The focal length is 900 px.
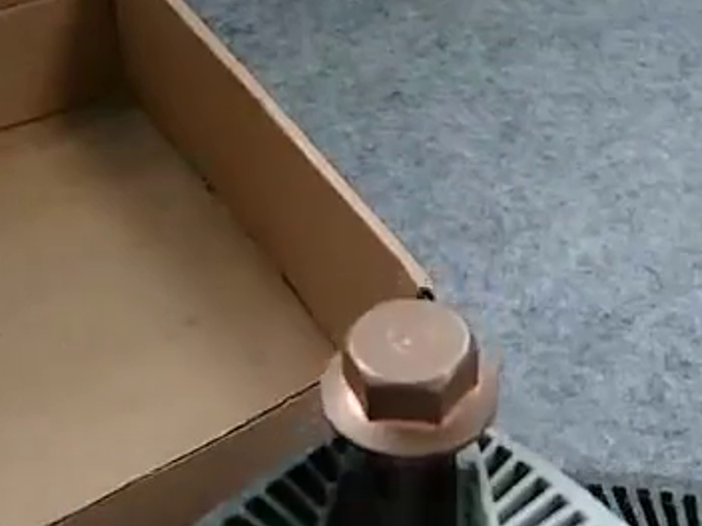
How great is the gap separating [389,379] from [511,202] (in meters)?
0.26

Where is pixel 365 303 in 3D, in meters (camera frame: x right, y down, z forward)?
(0.004, 0.012, 0.264)

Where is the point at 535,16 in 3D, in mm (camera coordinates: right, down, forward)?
(90, -120, 438)

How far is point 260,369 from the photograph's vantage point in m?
0.29

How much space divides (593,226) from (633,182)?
33mm

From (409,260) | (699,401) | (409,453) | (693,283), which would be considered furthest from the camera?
(693,283)

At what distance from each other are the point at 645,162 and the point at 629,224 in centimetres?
3.8

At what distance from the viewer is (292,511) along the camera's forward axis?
109 mm

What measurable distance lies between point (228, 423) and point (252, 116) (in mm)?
96

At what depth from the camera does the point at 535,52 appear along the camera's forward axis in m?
0.42

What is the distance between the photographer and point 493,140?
378 millimetres

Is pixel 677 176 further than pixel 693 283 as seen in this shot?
Yes

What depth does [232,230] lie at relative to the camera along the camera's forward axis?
33.5 centimetres

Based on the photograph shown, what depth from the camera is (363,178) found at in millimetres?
360

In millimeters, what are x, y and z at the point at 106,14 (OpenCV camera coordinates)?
(-90, -92, 352)

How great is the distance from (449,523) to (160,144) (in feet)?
0.89

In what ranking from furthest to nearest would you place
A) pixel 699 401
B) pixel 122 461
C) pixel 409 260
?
1. pixel 699 401
2. pixel 122 461
3. pixel 409 260

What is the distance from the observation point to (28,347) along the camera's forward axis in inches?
11.68

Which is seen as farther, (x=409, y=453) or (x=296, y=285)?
(x=296, y=285)

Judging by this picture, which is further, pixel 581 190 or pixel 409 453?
pixel 581 190

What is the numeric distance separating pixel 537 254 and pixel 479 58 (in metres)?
0.12

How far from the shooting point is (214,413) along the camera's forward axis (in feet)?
0.93

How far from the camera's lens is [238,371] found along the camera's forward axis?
294mm
